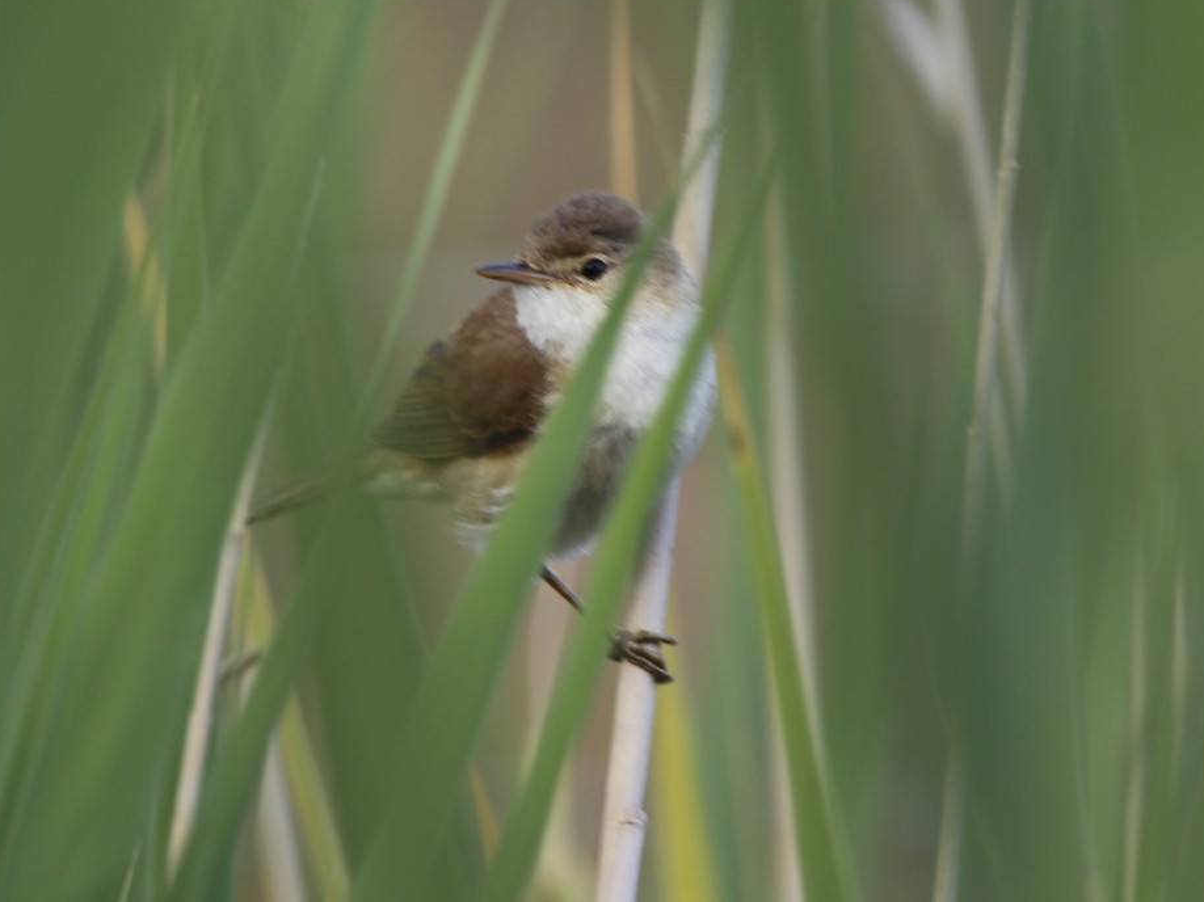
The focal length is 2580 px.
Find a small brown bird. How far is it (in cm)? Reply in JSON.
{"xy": [533, 371], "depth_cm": 40.8}
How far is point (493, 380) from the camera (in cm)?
41.0
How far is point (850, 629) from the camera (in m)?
0.252
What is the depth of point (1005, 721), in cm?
24.6
